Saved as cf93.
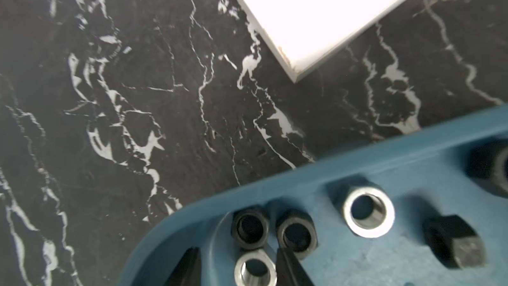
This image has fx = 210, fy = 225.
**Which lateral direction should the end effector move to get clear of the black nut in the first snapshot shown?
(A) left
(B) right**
A

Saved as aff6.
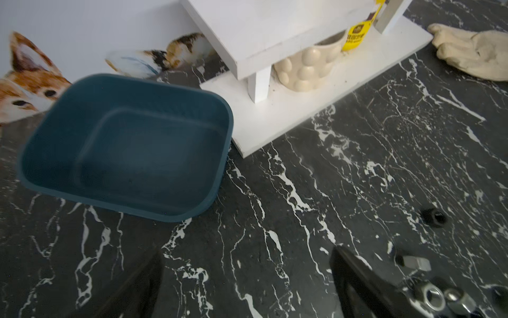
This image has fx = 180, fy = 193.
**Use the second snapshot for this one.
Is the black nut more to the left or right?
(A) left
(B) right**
B

